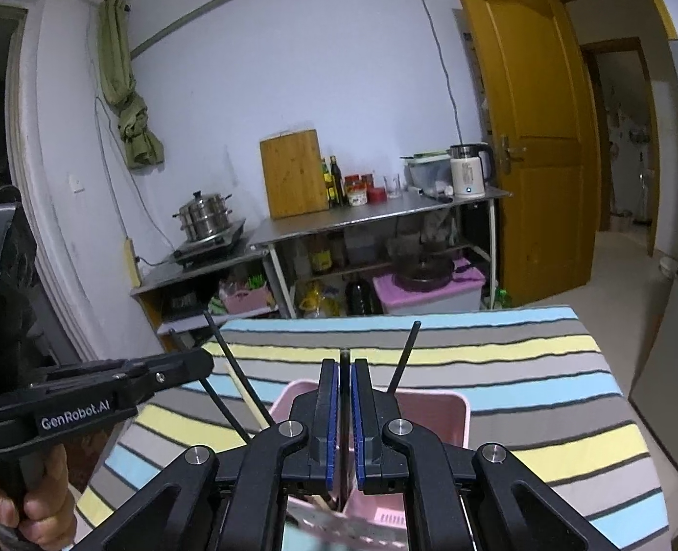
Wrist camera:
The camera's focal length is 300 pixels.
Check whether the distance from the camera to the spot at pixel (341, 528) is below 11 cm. no
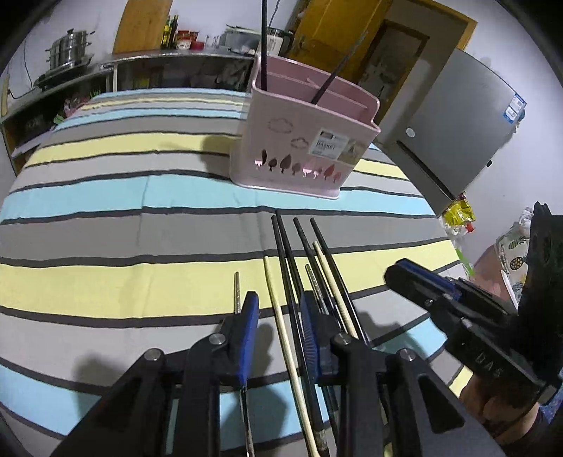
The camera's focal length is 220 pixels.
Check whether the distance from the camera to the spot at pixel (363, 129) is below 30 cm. yes
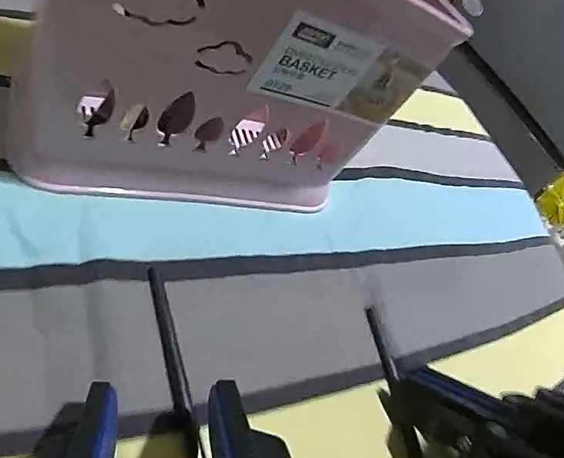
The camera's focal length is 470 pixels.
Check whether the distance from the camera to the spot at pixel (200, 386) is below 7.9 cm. no
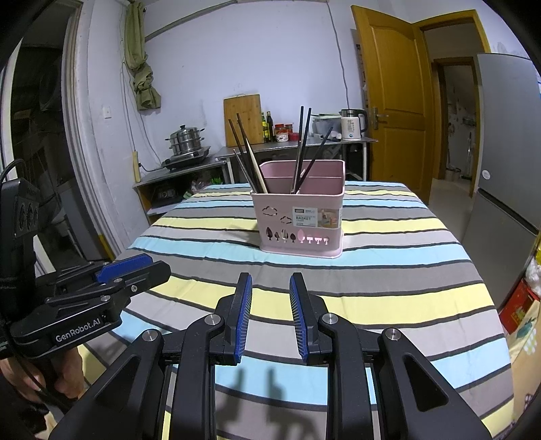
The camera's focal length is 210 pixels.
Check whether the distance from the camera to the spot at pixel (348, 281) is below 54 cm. yes
